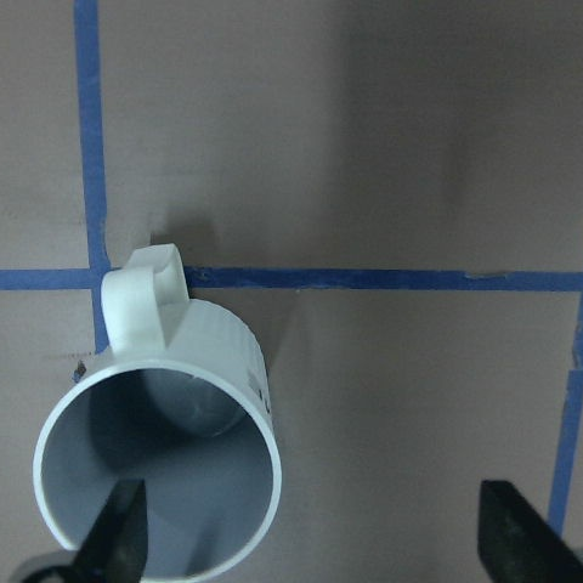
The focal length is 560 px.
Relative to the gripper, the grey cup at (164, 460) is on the left.
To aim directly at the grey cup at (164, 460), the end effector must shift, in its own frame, down.
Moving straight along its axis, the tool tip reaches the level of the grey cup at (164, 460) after 99 mm.
